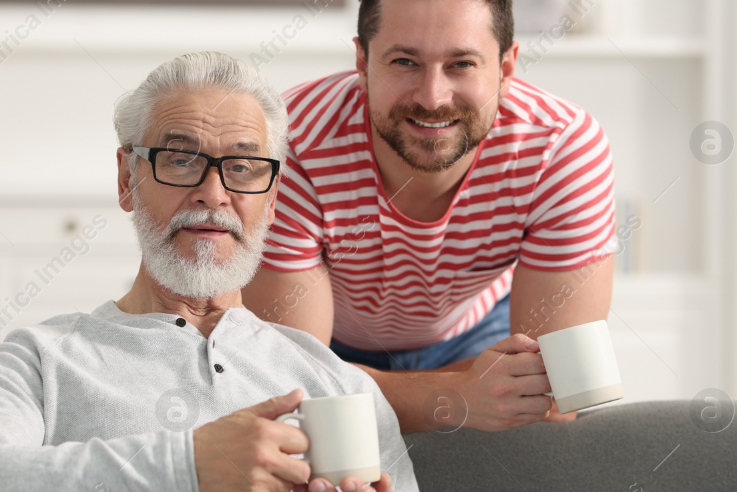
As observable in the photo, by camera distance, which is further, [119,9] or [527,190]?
[119,9]

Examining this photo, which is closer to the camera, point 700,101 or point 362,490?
point 362,490

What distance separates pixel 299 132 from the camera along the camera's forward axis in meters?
1.74

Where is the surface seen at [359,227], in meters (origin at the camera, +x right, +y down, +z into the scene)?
(-0.02, -0.03, 1.73)

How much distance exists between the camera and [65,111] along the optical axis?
141 inches

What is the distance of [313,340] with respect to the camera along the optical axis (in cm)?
145

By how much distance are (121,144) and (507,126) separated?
69 centimetres

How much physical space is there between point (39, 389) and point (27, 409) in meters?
0.06

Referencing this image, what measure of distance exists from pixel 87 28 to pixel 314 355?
8.25ft

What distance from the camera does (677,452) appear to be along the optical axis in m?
1.49

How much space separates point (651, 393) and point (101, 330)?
2.77m

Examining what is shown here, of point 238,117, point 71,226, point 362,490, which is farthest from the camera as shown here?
point 71,226

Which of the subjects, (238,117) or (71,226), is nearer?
(238,117)

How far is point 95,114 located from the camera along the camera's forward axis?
3.60 m

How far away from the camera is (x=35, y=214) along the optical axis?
3253 millimetres

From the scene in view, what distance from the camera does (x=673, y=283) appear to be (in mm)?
3722

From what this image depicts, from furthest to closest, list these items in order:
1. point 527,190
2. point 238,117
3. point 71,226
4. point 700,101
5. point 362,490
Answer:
1. point 700,101
2. point 71,226
3. point 527,190
4. point 238,117
5. point 362,490

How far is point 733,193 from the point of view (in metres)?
3.82

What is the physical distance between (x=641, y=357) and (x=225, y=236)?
103 inches

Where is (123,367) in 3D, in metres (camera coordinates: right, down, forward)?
(-0.35, 0.17, 1.29)

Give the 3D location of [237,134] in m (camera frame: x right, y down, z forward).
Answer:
(-0.20, -0.17, 1.40)

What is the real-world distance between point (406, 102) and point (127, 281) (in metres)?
1.98

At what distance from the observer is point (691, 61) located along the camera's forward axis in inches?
158
